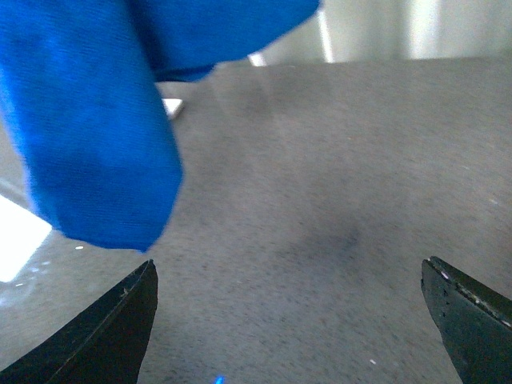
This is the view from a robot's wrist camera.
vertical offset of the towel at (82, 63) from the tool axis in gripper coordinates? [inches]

You'd move 1.7 inches up.

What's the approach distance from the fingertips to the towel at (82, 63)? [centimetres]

Around 13.1 centimetres forward.

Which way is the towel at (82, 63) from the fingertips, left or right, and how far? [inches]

Around 4.5 inches left.

